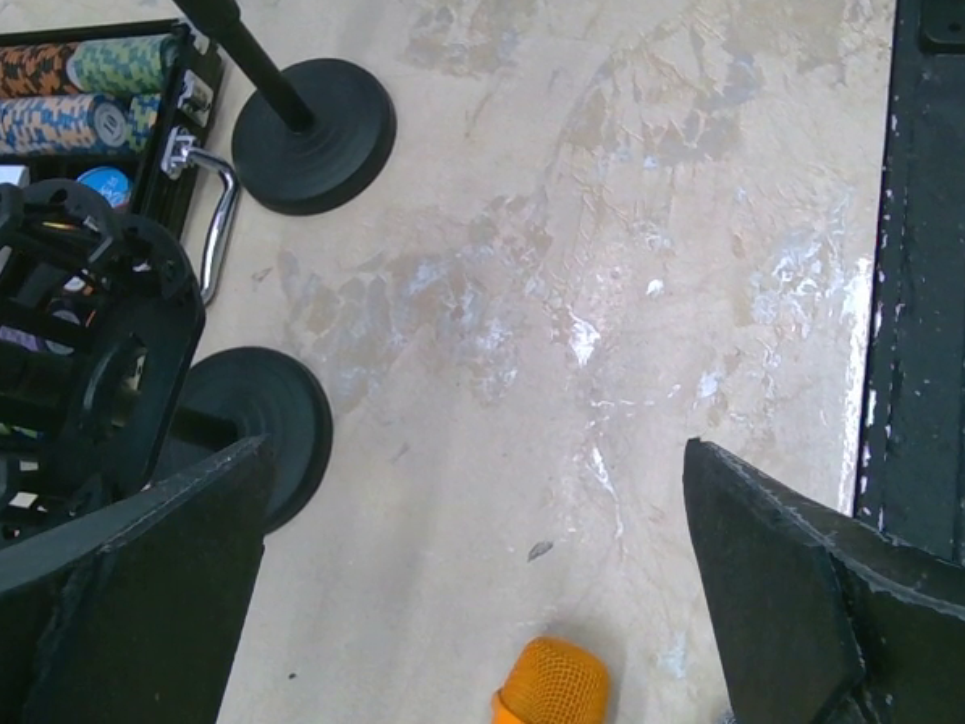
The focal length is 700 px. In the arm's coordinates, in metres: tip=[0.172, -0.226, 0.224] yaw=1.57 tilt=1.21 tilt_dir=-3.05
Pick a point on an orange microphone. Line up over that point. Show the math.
Orange microphone: at (555, 684)
Spot straight below the gripper: (597, 536)
Error right in the image ≈ -0.015 m
Error up in the image ≈ -0.063 m
Image right, in the arm's axes = (cos(yaw), sin(yaw)) = (cos(1.57), sin(1.57)) = (0.001, 1.000)
Image up, in the arm's axes = (-sin(yaw), cos(yaw)) = (-1.000, 0.001)
Move = error right × image right + error up × image up = -0.015 × (0.001, 1.000) + (-0.063) × (-1.000, 0.001) = (0.063, -0.015) m
New position = tip + move = (0.172, -0.226) + (0.063, -0.015) = (0.235, -0.241) m
Distance to move = √(0.063² + (-0.015)²) = 0.065 m
Lined up to begin with (within 0.02 m)? 0.065 ≥ 0.02, so no
